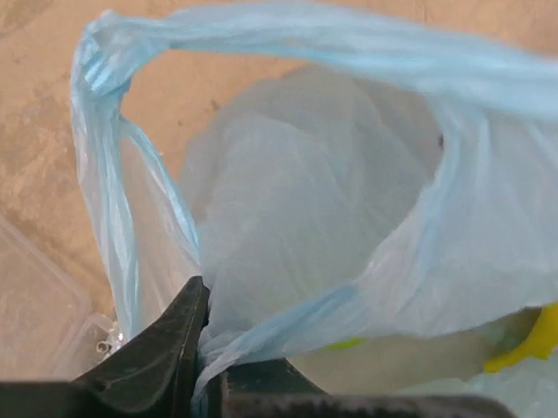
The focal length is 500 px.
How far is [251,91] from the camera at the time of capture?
339 mm

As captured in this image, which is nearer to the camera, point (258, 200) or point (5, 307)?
point (258, 200)

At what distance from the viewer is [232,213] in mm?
303

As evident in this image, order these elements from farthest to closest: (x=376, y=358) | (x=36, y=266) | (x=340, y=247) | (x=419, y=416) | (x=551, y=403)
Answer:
(x=36, y=266) > (x=376, y=358) > (x=340, y=247) > (x=551, y=403) > (x=419, y=416)

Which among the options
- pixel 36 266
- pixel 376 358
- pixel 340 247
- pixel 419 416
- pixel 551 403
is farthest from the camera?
pixel 36 266

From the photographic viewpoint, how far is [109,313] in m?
0.36

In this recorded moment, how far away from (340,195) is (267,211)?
0.05 m

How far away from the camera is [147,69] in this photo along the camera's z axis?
0.35 metres

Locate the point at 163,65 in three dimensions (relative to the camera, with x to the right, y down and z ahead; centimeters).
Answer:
(-8.3, -10.3, 34.9)

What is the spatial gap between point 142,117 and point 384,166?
0.567 feet

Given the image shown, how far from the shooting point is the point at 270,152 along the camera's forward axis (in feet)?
1.04

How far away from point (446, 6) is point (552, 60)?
0.07 m

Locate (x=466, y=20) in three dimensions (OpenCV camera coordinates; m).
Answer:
(0.117, -0.119, 0.320)

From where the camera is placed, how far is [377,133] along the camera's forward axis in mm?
315

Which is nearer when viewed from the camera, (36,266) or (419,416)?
(419,416)

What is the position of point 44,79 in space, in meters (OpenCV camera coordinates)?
(-0.179, -0.099, 0.363)

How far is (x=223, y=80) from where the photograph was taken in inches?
13.50

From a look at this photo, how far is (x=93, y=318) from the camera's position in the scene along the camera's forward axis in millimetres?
358

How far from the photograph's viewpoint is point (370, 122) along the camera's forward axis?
0.32m

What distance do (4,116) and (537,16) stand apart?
14.90 inches

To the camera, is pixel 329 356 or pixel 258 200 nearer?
pixel 258 200

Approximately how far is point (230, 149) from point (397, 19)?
0.14 metres

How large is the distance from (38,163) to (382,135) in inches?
9.96
